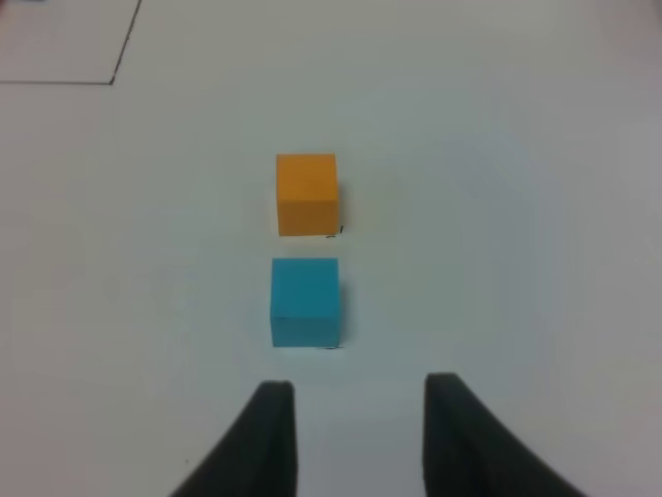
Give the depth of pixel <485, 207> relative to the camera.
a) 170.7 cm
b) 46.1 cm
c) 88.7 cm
b)
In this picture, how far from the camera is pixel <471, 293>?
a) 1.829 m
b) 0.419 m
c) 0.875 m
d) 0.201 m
b)
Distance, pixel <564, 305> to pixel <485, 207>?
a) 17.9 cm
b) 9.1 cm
b)
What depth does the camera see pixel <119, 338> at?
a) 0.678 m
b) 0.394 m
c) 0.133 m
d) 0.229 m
b)
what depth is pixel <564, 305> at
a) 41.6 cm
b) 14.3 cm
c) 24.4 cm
a)
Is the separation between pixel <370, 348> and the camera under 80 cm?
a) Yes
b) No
a)
